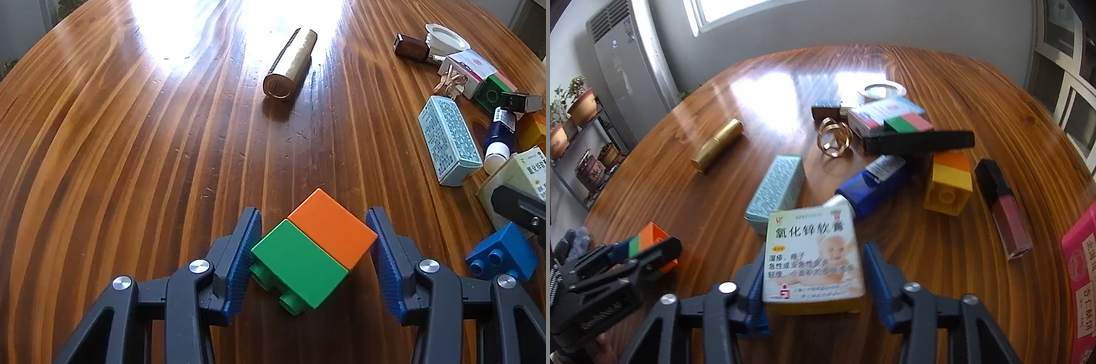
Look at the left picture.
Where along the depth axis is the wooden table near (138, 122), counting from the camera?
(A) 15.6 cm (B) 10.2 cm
(A)
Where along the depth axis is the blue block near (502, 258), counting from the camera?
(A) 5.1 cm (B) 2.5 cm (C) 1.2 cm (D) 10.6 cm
(D)
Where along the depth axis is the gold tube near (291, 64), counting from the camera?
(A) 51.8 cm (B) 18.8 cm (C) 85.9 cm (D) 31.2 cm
(B)
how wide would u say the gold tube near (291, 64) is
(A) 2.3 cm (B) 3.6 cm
(A)
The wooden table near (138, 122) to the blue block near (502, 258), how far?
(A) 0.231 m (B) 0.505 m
(A)
